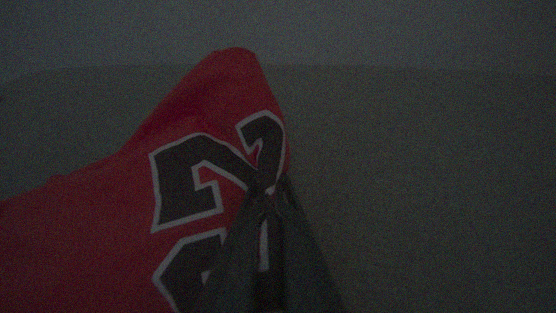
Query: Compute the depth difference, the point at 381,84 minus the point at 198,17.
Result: -7.1 inches
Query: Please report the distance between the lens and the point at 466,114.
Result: 7.5 inches
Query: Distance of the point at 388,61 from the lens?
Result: 15.9 inches
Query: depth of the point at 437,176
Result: 5.9 inches
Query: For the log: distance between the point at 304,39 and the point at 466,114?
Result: 12.7 inches
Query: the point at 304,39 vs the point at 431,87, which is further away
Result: the point at 304,39
